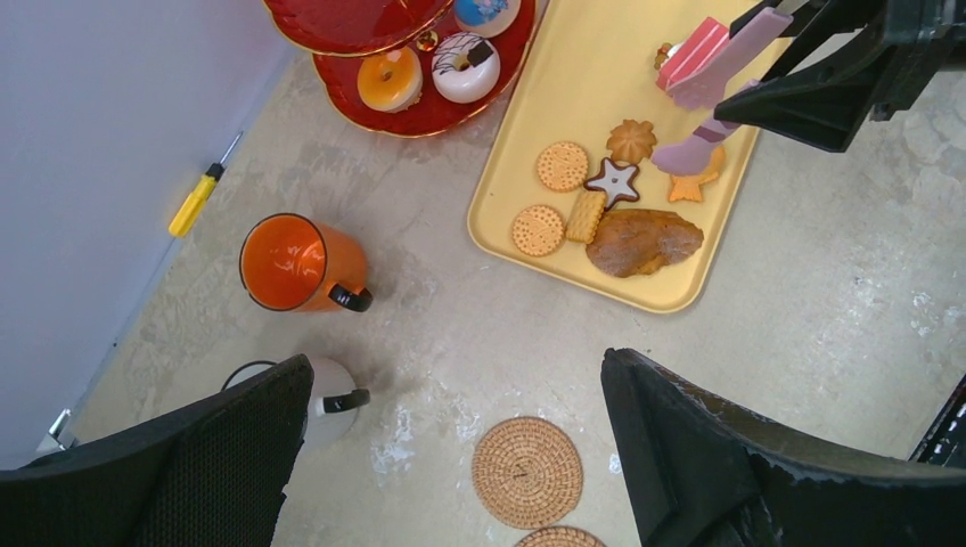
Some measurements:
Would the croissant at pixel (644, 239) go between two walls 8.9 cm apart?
yep
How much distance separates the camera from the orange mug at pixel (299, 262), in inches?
about 19.1 in
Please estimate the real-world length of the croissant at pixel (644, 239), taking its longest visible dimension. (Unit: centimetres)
about 9.6 cm
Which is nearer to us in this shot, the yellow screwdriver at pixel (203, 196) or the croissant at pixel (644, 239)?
the croissant
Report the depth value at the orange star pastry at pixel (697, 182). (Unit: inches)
about 16.9 in
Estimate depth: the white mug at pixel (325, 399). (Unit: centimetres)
about 40.6 cm
